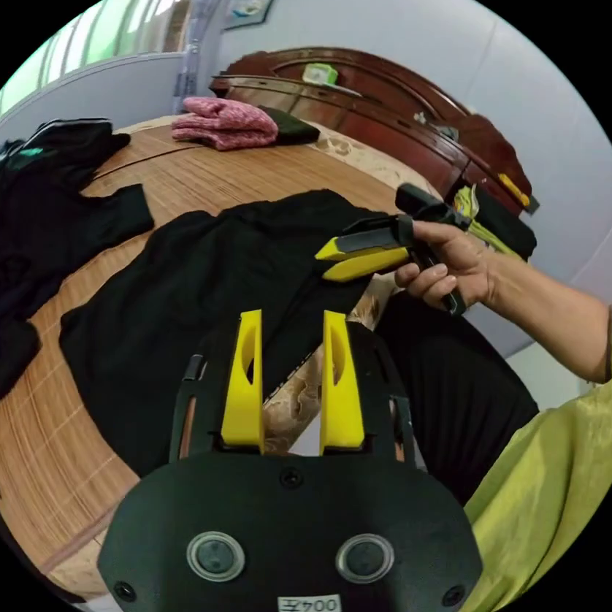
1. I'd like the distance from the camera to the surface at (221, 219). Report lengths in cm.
30.6
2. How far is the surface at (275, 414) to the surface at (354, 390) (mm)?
153
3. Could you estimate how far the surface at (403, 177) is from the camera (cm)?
75.3
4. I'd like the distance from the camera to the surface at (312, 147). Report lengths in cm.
82.8
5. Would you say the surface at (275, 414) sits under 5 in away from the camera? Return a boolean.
false
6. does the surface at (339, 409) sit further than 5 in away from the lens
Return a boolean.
false
